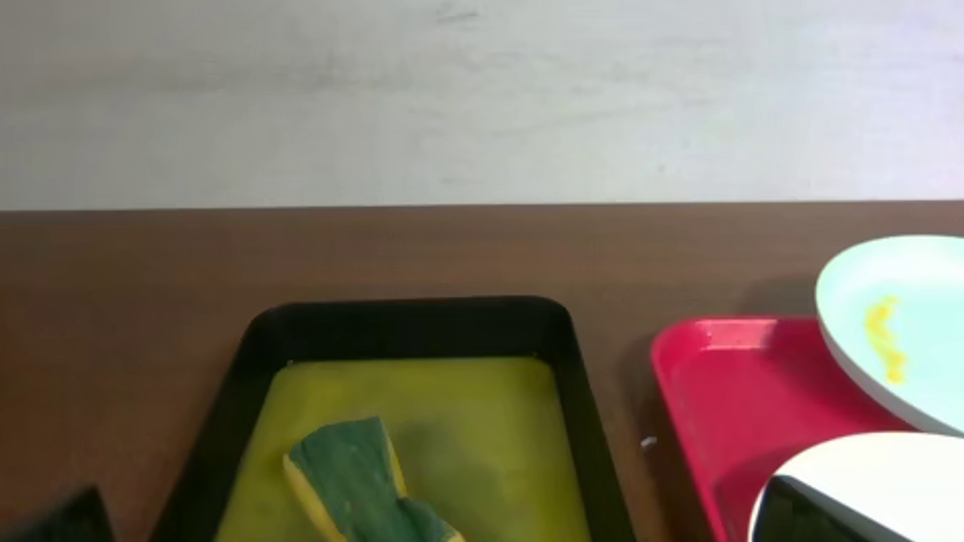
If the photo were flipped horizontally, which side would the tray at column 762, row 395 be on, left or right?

left

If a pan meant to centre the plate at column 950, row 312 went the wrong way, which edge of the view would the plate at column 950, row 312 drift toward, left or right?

right

